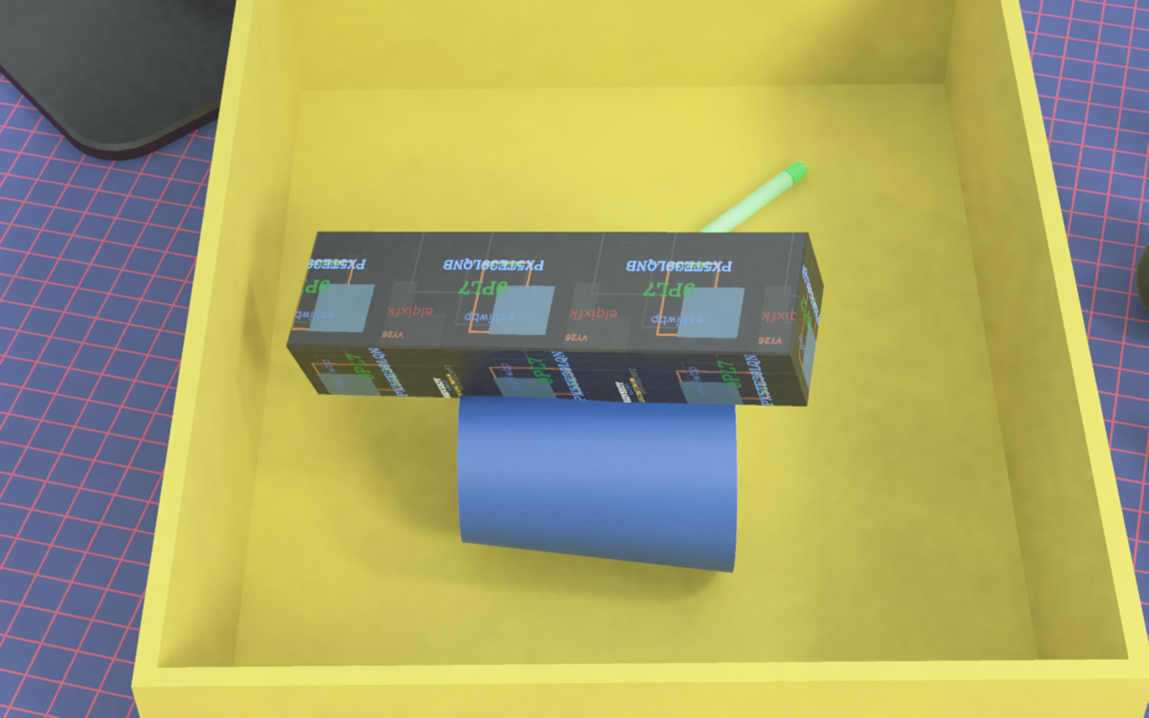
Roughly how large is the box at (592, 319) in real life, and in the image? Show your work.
Actual span: about 18.5 cm
Edge pixels: (293, 319), (819, 319)
Apparent span = 819 - 293 = 526 px
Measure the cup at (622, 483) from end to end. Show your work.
Actual span: about 9.7 cm
Edge pixels: (458, 478), (736, 488)
Apparent span = sqrt((736 - 458)^2 + (488 - 478)^2) = 278 px
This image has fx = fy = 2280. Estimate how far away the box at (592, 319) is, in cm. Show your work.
Depth = focal length * actual span / apparent span = 2280 * 18.5 / 526 = 80.2 cm
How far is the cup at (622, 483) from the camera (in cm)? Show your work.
Depth = focal length * actual span / apparent span = 2280 * 9.7 / 278 = 79.6 cm
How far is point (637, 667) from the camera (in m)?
0.670
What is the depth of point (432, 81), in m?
1.013
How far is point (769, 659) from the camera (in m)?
0.811
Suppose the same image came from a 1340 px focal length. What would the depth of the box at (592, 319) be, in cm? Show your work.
Depth = focal length * actual span / apparent span = 1340 * 18.5 / 526 = 47.1 cm
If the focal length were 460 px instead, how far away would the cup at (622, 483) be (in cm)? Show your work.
Depth = focal length * actual span / apparent span = 460 * 9.7 / 278 = 16.1 cm
